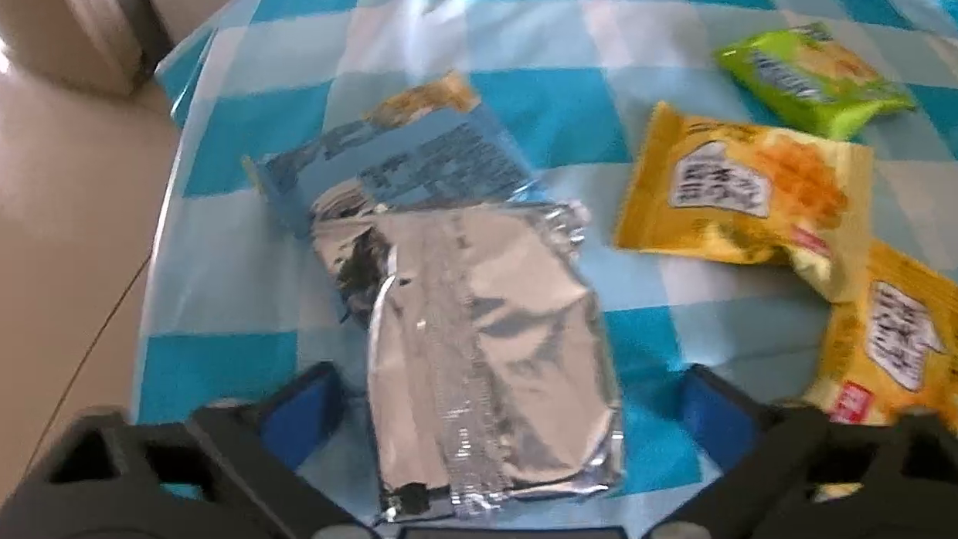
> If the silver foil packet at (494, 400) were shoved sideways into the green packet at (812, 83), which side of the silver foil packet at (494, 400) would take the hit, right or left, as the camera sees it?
right
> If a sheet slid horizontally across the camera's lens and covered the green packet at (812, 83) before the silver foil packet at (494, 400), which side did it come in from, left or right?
right
